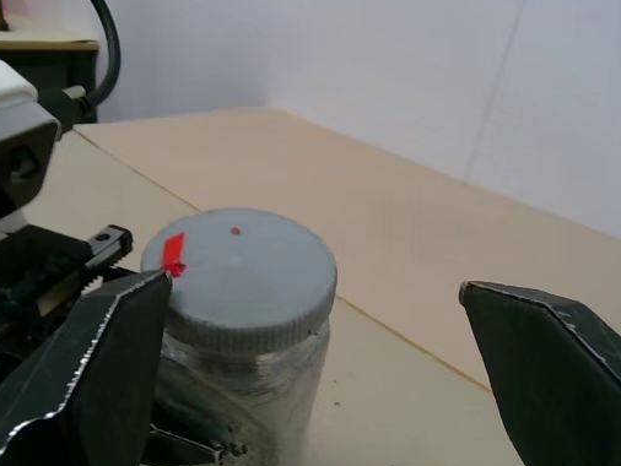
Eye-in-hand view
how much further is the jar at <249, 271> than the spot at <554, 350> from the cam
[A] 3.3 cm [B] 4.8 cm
[B]
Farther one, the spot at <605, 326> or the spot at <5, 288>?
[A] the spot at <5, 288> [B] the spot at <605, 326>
[A]
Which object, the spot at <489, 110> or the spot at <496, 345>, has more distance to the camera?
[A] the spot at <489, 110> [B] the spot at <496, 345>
[A]
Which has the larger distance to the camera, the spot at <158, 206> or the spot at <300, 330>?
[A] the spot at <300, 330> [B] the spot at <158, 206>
[B]
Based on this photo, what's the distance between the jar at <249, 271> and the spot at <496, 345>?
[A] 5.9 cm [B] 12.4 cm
[A]
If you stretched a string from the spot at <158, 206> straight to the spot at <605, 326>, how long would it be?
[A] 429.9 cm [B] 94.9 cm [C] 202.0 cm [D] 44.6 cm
[D]
